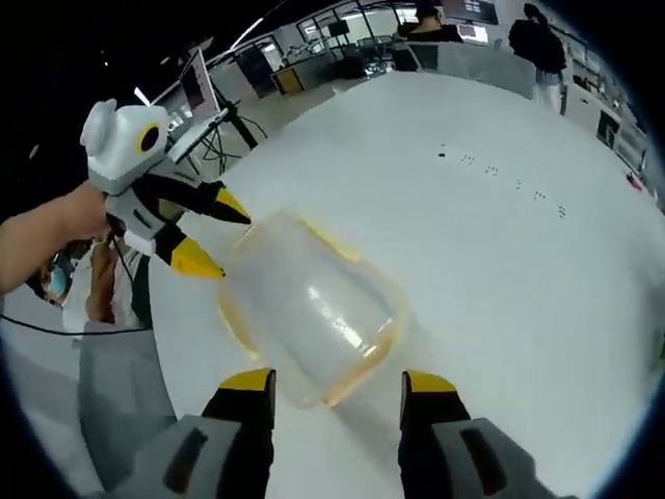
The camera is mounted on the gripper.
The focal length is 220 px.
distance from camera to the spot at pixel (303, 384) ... 0.194 metres.
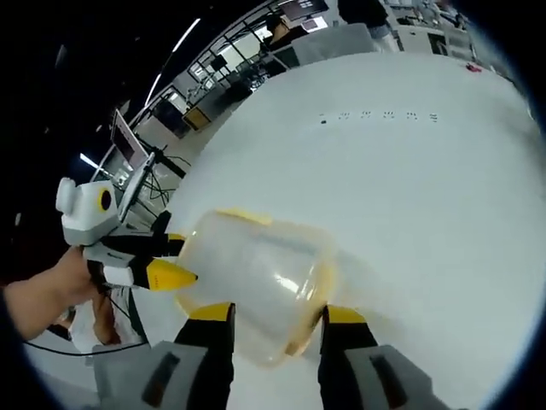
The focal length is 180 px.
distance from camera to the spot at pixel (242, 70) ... 3.518 metres.
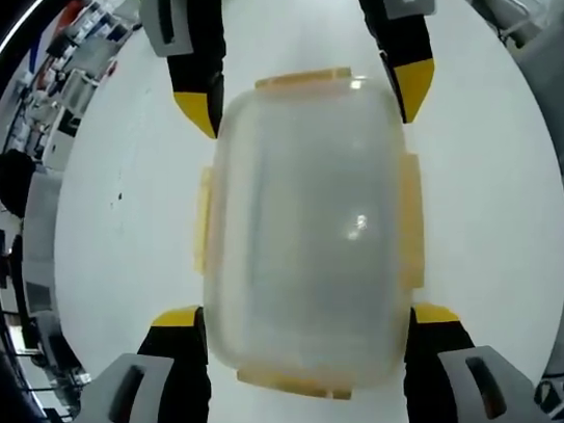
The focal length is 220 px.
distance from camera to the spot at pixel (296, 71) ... 0.205 metres.
